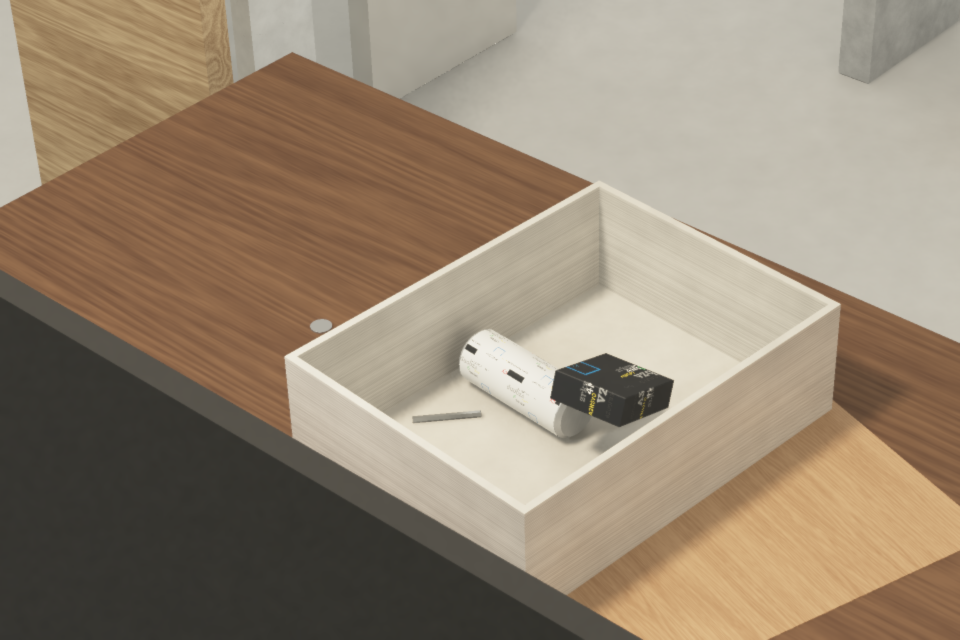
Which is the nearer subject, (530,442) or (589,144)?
(530,442)

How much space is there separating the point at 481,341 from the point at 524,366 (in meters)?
0.057

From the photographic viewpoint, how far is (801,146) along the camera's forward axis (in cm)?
361.4

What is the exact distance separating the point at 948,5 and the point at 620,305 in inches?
76.77

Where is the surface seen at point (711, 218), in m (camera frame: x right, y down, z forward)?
(0.368, -0.162, 3.445)

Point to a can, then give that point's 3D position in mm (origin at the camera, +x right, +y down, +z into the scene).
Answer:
(518, 381), at (35, 56, 1985)

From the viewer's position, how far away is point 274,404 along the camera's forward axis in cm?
204.6

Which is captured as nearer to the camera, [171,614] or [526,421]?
[171,614]

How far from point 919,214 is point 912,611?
1.725 m

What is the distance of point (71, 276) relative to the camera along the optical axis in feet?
7.312

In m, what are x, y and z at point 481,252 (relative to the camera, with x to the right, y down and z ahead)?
(0.001, -0.063, 2.028)

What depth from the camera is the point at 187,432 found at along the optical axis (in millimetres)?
1335

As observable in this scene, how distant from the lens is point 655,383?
6.315 ft

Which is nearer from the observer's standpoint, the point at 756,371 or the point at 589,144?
the point at 756,371

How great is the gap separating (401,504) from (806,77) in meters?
2.685

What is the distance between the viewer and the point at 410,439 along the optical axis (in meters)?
1.807

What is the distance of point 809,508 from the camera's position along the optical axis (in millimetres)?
1903

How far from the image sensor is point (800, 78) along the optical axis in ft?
12.458
